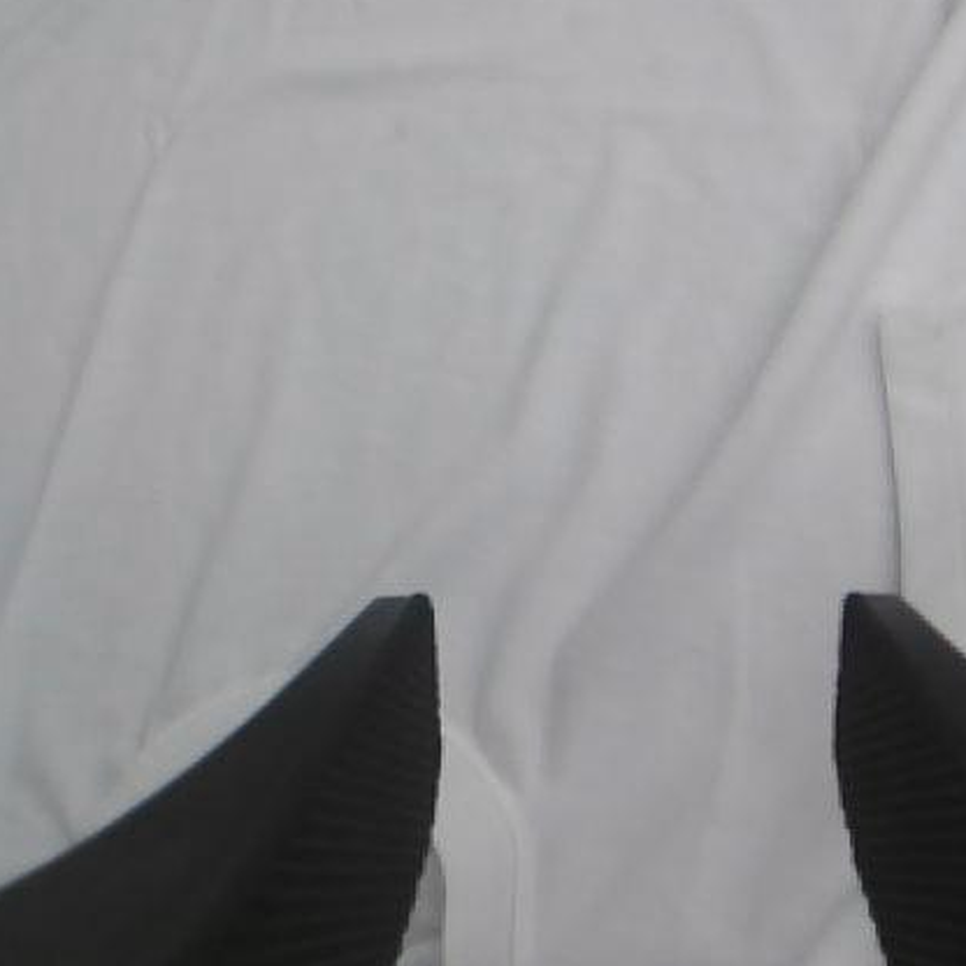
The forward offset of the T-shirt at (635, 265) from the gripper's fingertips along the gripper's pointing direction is 0.23m.
